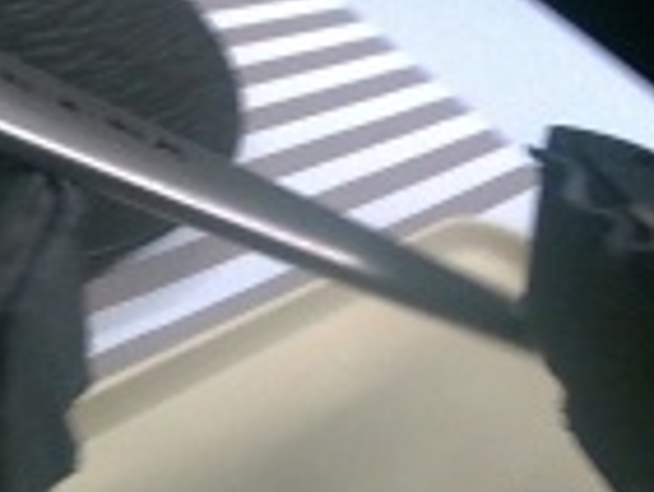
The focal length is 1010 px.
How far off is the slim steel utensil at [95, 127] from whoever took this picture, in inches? 3.8 inches
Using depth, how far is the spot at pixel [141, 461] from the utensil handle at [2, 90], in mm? 167 millimetres
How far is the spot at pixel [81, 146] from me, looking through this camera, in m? 0.093 metres
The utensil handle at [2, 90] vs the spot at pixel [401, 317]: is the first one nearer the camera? yes
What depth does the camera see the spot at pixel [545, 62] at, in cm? 52.0 centimetres
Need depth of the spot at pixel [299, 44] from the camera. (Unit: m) 0.427 metres
